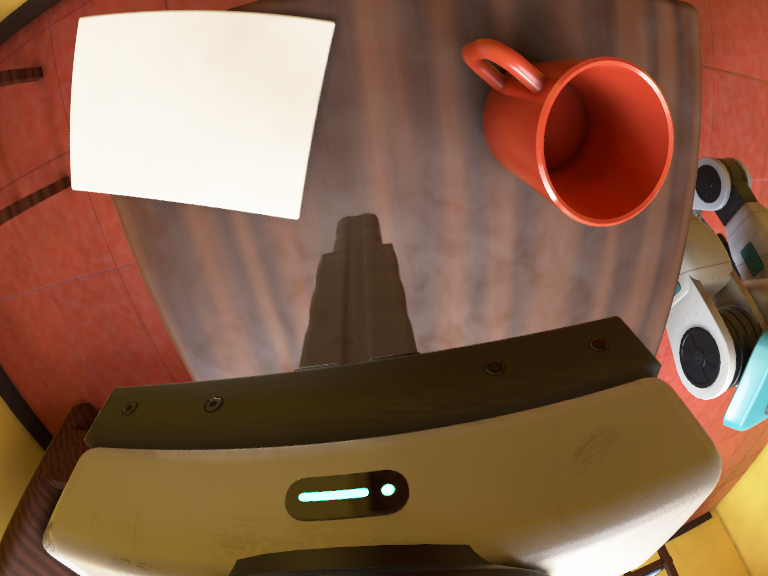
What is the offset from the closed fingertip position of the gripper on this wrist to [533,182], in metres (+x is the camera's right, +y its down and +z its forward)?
(0.092, -0.028, -0.017)

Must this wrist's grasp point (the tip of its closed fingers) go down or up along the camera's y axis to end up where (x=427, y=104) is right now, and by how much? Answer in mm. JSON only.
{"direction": "up", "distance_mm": 94}

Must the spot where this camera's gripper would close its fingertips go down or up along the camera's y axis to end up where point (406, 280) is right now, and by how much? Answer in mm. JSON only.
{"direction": "down", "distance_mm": 22}

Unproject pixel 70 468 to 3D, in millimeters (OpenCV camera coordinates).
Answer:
(-1223, 704, 1034)

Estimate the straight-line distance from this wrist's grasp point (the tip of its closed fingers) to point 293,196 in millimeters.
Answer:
80

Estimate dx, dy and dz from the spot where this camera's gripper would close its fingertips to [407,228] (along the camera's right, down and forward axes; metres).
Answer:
(0.030, -0.015, 0.074)

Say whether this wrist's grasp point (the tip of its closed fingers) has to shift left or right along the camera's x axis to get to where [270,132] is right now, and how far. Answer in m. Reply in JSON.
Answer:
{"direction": "left", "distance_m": 0.062}

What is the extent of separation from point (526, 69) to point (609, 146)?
4.13 inches

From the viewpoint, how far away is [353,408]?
0.069m

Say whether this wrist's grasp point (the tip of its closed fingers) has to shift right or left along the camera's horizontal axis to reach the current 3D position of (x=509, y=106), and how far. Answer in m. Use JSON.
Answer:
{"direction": "right", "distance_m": 0.083}

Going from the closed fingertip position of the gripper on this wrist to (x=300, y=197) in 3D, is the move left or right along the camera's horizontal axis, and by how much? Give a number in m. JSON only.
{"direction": "left", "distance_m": 0.045}

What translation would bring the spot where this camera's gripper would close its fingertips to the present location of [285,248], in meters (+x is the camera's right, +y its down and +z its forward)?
(-0.061, -0.001, 0.075)

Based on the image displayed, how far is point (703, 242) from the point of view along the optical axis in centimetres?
47.3

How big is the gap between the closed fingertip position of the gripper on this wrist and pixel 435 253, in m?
0.100

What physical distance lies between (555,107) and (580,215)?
10.6 cm

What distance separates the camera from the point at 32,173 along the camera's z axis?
867 mm

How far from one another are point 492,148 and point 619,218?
97 millimetres

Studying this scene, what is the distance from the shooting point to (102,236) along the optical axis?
100.9 cm

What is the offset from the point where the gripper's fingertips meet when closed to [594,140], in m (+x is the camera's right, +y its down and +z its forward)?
(0.162, -0.076, 0.026)

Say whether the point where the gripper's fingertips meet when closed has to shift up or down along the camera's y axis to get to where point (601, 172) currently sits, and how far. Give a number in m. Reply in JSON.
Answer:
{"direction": "up", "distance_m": 0.048}
